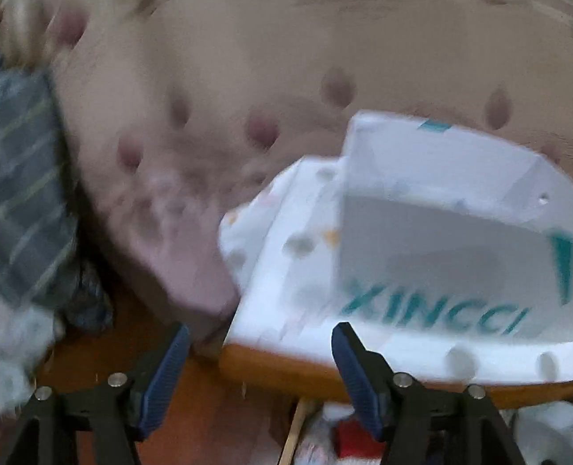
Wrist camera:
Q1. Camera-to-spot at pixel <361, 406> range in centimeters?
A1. 7.2 cm or so.

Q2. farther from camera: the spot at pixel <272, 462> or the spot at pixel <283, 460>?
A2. That's the spot at pixel <272, 462>.

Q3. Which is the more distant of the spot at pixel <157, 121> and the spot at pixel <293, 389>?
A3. The spot at pixel <157, 121> lies farther out.

